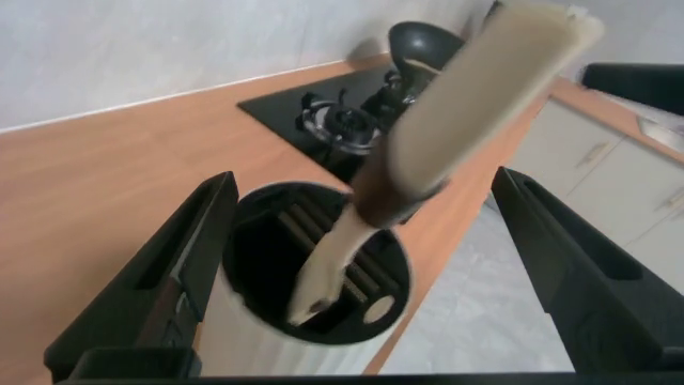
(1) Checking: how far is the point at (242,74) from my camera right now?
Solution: Roughly 31.6 inches.
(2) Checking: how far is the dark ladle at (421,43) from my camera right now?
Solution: Roughly 41.9 inches.
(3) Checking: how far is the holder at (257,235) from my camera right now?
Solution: Roughly 9.6 inches.
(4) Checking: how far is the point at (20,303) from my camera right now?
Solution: Roughly 13.0 inches.
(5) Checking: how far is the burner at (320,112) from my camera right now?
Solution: Roughly 29.8 inches.
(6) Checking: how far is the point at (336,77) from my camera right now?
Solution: Roughly 38.7 inches.
